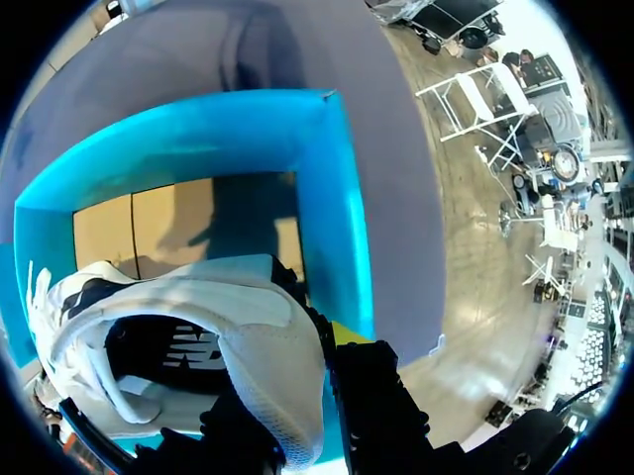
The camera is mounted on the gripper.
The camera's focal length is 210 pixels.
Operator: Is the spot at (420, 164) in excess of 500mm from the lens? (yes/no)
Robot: No.
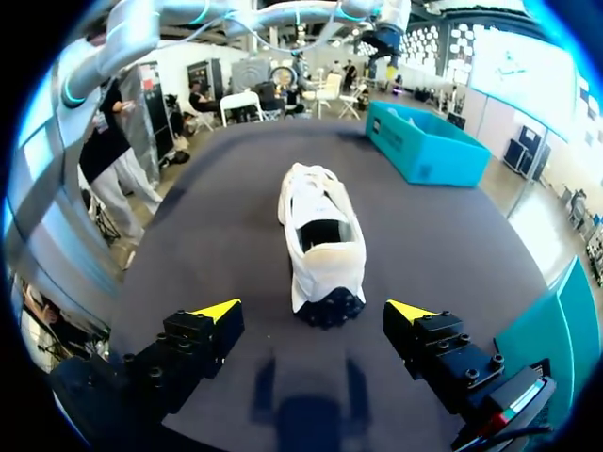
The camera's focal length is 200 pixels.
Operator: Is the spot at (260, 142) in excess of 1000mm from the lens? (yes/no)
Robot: No.
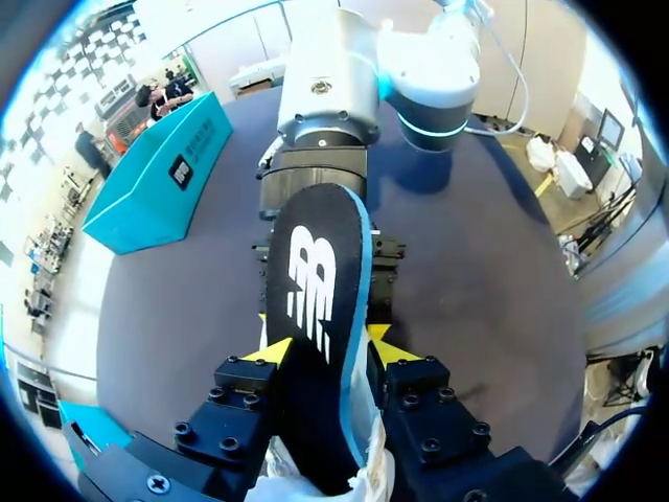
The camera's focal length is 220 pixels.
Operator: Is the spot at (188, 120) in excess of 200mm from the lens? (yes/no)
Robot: Yes.
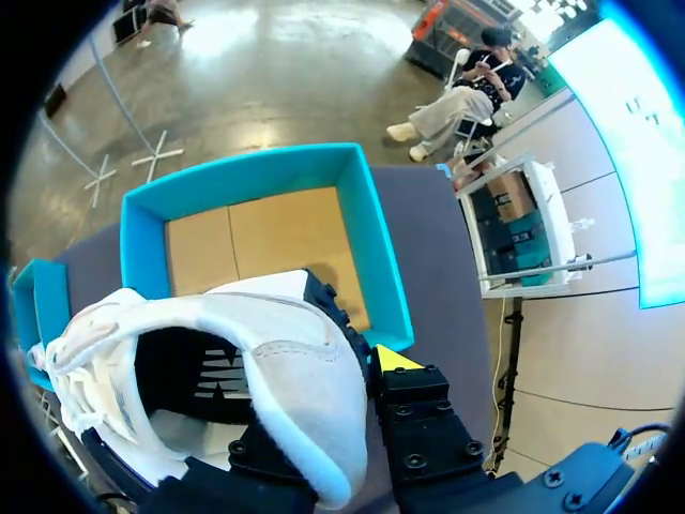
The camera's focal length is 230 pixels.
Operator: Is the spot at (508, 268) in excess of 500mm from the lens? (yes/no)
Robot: Yes.
